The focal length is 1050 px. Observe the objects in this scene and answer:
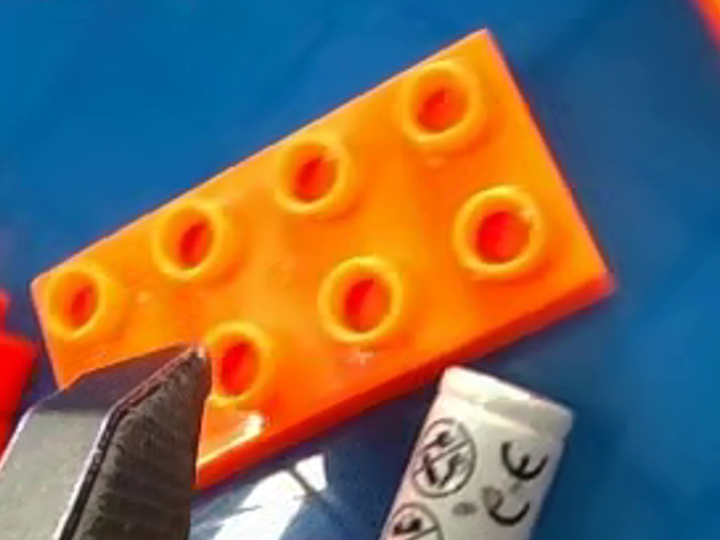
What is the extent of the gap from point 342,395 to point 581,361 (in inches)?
1.02

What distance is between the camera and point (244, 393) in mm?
116

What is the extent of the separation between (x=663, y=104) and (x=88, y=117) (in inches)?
3.02

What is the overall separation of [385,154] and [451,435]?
33 millimetres

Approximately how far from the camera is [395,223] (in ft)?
0.380

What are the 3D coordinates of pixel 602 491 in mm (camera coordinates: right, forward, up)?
(25, 109, -23)

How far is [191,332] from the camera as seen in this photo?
122mm

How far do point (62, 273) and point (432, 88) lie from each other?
0.165 ft

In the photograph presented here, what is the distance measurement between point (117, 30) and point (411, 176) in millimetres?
55

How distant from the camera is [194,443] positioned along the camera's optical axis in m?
0.097

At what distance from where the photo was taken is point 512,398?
0.345 ft

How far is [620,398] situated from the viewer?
0.360 ft

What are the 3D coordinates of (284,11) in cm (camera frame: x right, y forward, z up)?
(-1.0, 13.7, 3.3)

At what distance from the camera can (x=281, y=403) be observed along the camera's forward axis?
116 mm

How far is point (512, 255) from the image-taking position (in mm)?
112

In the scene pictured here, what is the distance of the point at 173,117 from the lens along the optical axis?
5.49 inches

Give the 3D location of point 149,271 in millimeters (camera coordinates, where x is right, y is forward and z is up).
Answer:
(-25, 126, 0)
